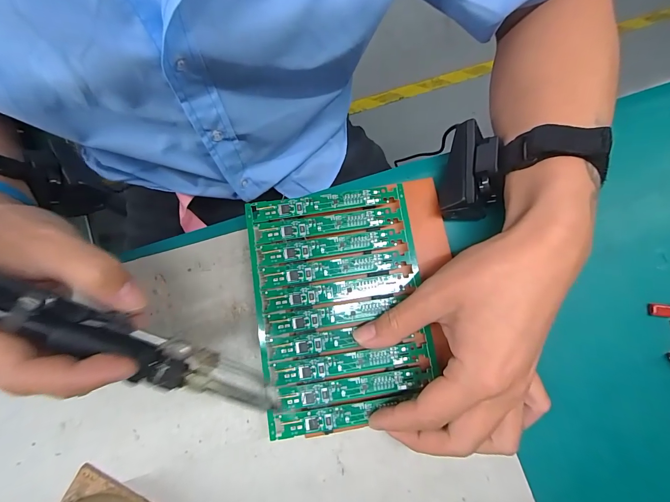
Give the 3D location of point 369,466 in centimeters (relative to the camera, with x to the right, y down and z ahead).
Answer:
(2.4, 15.2, 23.7)

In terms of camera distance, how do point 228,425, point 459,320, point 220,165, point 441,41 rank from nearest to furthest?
1. point 459,320
2. point 228,425
3. point 220,165
4. point 441,41

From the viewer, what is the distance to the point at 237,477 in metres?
0.233

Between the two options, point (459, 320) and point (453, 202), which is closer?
point (459, 320)

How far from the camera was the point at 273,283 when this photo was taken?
0.243m

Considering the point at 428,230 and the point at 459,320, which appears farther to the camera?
the point at 428,230

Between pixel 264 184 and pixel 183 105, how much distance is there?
0.512ft

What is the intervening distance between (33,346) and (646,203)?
1.389ft

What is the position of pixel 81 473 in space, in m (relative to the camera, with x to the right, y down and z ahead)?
(-0.174, 0.153, 0.228)

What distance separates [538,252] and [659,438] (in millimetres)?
186

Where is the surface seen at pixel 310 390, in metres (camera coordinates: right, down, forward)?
(-0.017, 0.096, 0.232)

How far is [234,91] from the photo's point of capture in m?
0.300

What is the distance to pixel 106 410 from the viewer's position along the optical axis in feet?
0.786

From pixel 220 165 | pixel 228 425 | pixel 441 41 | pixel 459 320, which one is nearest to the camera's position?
pixel 459 320

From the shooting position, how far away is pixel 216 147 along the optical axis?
1.134 feet

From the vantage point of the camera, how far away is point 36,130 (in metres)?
0.280

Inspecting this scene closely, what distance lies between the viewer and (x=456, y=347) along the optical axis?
7.53 inches

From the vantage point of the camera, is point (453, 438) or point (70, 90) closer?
point (453, 438)

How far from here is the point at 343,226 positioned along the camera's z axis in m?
0.253

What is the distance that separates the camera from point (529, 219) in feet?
0.641

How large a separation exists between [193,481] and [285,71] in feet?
1.072

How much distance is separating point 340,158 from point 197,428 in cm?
36.5

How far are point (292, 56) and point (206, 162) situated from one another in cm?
15.9
